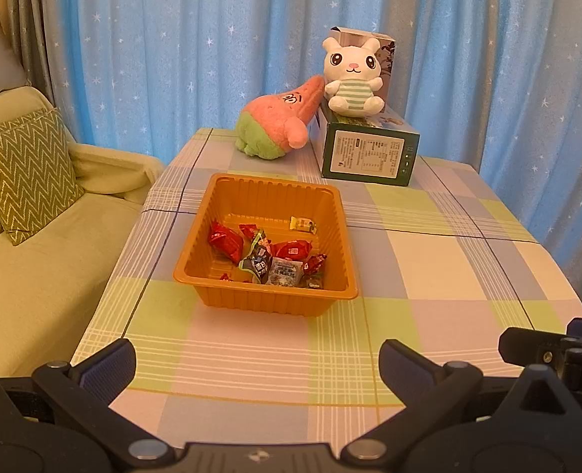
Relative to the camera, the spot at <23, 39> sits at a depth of 109.2 cm.
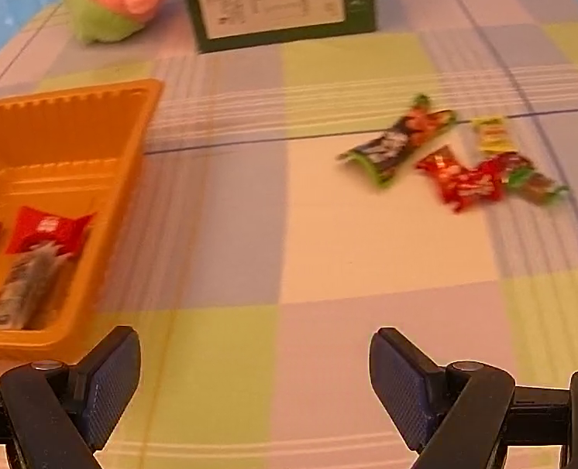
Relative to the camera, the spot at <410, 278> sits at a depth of 37.9 cm.
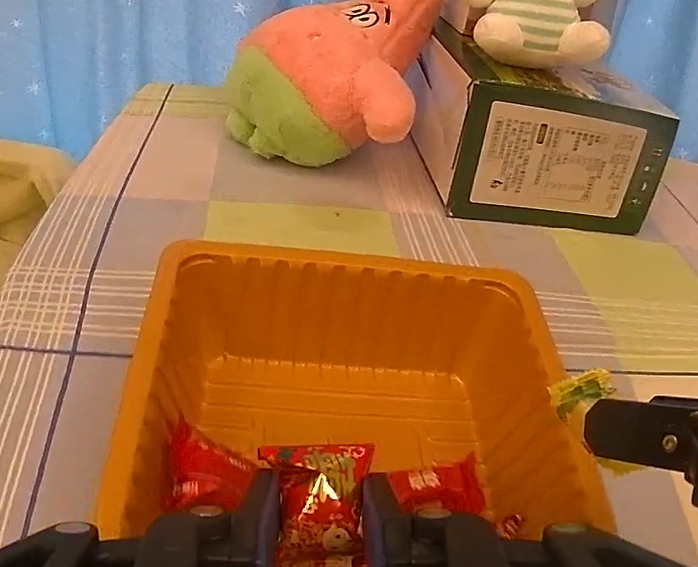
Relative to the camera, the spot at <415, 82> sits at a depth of 62.8 cm.
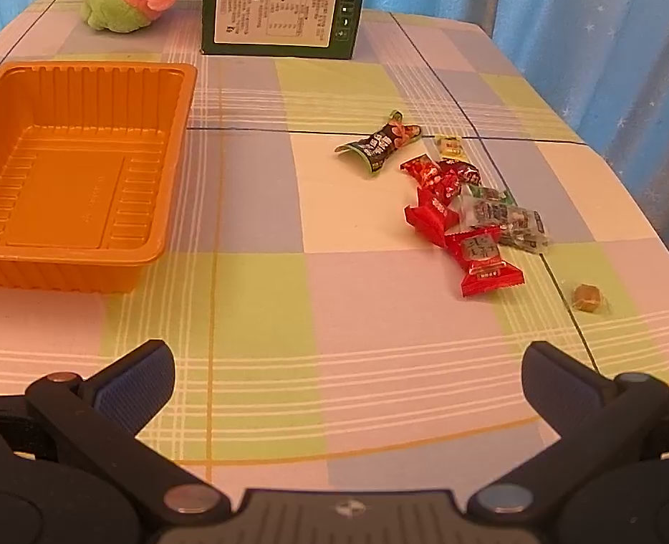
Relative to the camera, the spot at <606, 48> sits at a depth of 88.4 cm.
